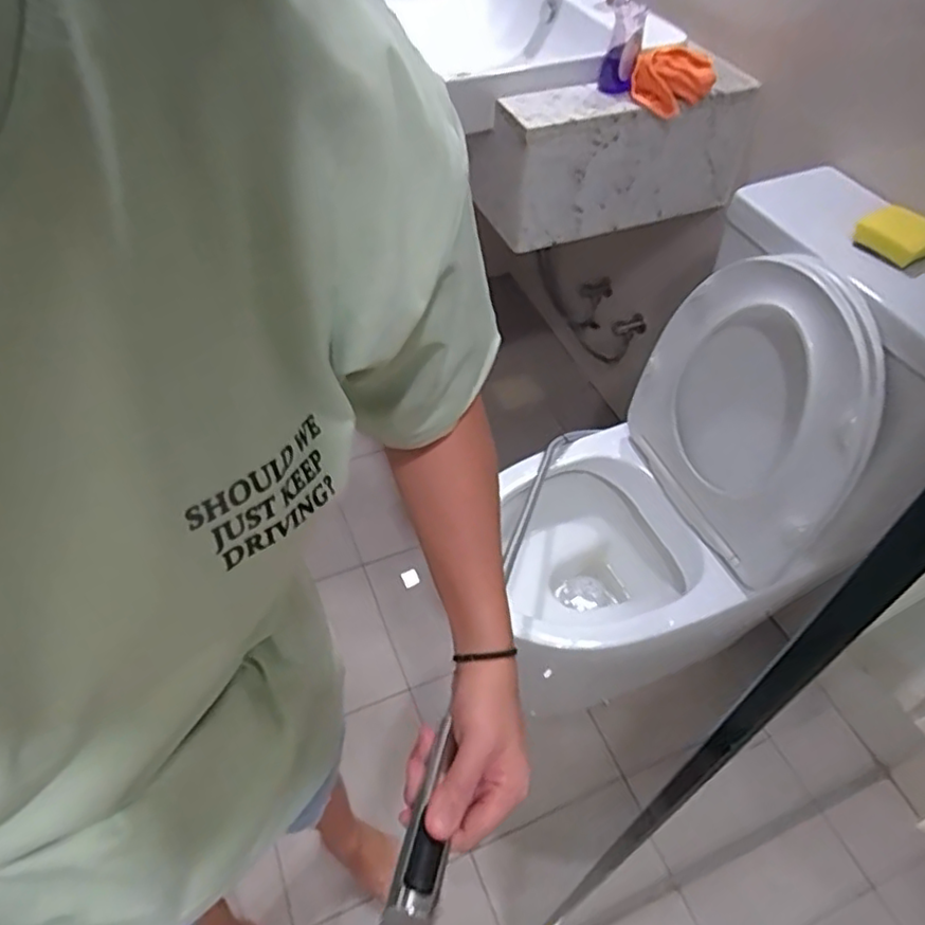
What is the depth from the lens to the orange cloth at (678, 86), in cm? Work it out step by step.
Edge pixels: (630, 80), (715, 80)
Physical span parallel to the image plane ≈ 12.5 cm
Apparent span = 715 - 630 = 85 px
Focal length ≈ 680 px
Depth = focal length · physical span / apparent span = 680 · 12.5 / 85 = 100.0 cm
